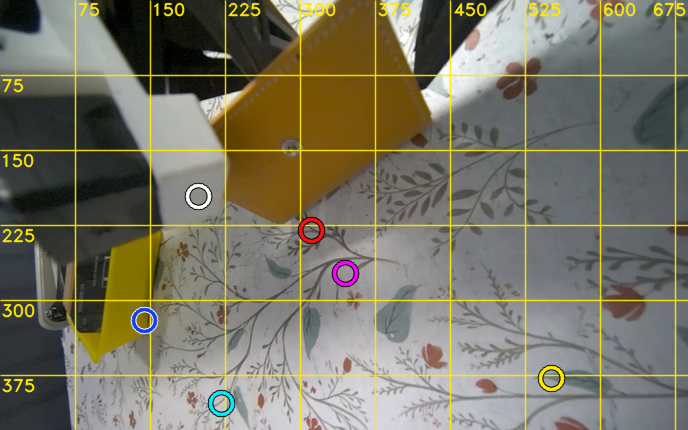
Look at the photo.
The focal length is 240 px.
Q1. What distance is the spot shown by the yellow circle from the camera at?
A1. I'd say 4 inches.

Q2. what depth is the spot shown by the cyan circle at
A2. It's about 8 inches away.

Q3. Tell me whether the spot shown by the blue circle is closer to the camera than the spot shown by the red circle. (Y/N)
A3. N

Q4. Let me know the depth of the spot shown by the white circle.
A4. That's 3 inches.

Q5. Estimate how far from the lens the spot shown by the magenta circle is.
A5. 6 inches, roughly.

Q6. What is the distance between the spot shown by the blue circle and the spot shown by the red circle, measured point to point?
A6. Close to 9 inches.

